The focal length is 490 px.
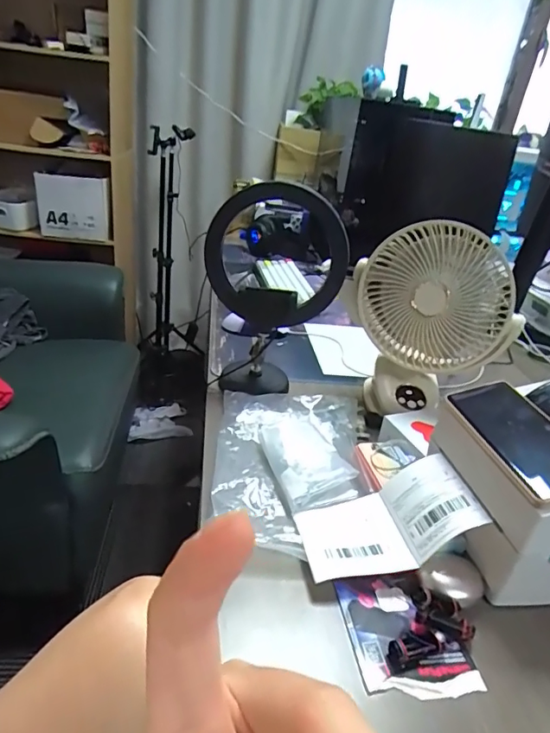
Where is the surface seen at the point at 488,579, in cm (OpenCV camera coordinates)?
(20.0, 20.0, 45.7)

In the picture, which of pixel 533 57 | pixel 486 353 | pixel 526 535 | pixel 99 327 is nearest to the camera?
pixel 526 535

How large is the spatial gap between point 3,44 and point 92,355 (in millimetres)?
1095

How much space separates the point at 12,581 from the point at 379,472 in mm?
903

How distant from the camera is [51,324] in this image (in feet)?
5.143

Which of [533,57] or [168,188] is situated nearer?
[168,188]

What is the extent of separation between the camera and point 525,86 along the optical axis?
203.6 cm

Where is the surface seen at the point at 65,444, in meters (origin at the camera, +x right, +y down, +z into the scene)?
(-0.449, 0.168, 1.044)

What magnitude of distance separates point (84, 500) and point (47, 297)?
0.755 metres

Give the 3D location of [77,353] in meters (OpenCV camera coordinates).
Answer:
(-0.605, -0.038, 1.493)

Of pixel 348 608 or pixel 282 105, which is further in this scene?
pixel 282 105

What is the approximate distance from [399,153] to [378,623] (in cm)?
128.0

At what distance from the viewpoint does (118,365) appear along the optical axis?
58.19 inches

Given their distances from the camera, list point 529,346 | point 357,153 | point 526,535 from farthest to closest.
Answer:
1. point 357,153
2. point 529,346
3. point 526,535

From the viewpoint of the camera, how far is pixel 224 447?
0.615 m

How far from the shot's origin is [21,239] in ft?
6.144

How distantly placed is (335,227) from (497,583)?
17.74 inches

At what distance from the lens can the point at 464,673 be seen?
40.3 centimetres

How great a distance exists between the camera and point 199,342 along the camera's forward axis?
1.857m

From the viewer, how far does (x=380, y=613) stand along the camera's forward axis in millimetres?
443

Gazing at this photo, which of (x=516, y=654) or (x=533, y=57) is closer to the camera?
(x=516, y=654)

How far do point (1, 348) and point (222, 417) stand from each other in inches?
39.06

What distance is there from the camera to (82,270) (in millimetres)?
1561
